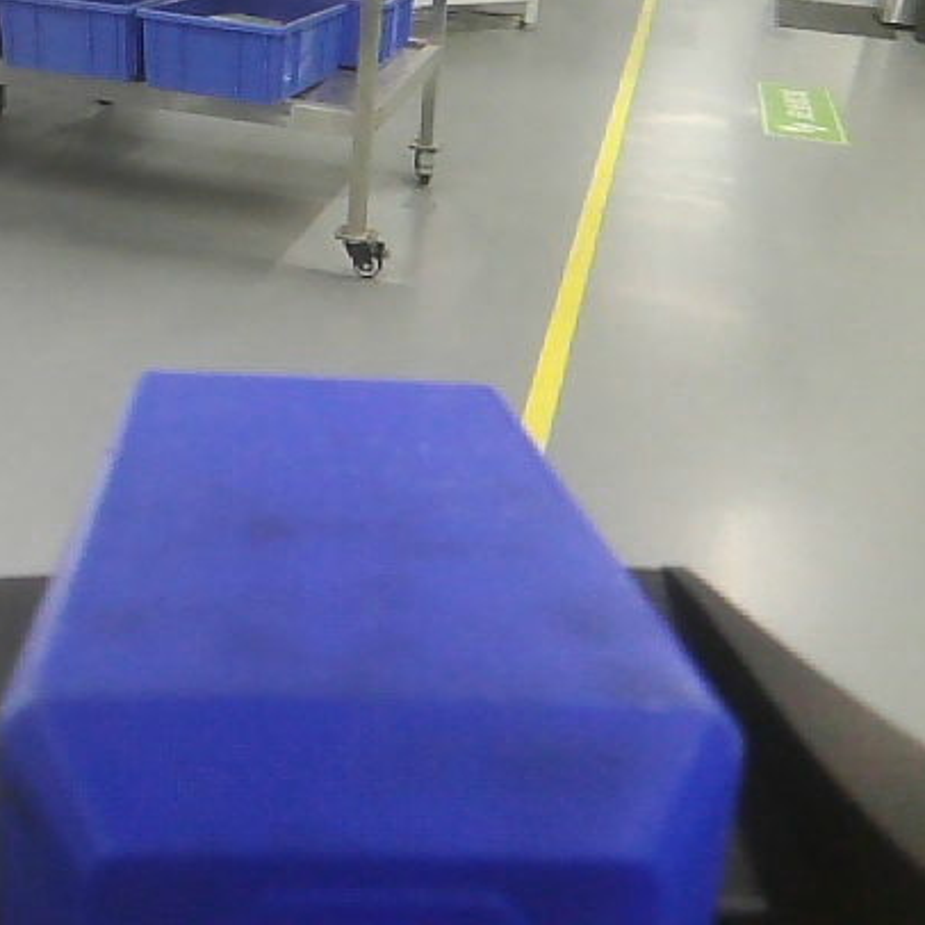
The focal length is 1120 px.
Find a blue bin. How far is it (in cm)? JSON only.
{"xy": [347, 675], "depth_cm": 7.2}
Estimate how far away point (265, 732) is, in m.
0.07
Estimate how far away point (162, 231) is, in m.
2.76
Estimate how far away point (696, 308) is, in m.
2.47
